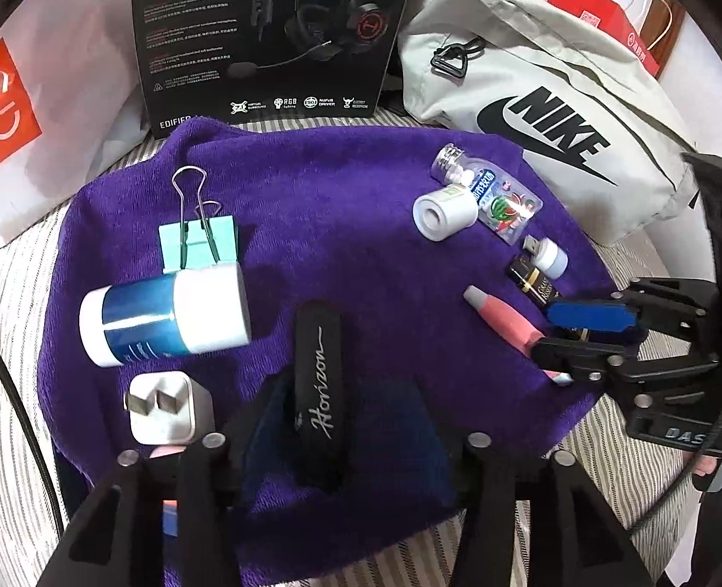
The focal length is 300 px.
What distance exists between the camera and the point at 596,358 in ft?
0.36

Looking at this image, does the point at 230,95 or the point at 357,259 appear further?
the point at 230,95

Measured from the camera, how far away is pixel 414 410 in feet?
0.32

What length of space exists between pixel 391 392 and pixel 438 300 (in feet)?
0.19

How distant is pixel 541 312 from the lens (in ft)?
0.56

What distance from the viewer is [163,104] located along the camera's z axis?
16.9cm

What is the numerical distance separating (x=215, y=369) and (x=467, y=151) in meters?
0.23

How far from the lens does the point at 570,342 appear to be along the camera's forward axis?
0.12m

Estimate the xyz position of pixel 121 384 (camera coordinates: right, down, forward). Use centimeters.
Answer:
(-11.1, 4.1, 10.2)

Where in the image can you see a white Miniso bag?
[17, 113]

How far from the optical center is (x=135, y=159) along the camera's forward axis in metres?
0.18

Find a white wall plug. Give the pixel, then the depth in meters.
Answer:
[169, 409], 0.081 meters

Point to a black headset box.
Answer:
(272, 39)

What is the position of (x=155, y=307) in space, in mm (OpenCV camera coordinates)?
(-76, 4, 93)

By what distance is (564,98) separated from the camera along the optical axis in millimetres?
174

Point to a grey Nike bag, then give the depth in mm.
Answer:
(546, 108), 185 mm

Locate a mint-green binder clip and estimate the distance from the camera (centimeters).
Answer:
(198, 247), 13.4 centimeters

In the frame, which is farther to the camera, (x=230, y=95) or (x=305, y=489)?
(x=230, y=95)

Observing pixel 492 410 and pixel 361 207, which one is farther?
pixel 361 207

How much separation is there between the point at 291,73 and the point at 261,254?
6.54 inches

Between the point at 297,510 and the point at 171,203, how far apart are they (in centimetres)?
17.3

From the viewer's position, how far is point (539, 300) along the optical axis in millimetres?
169
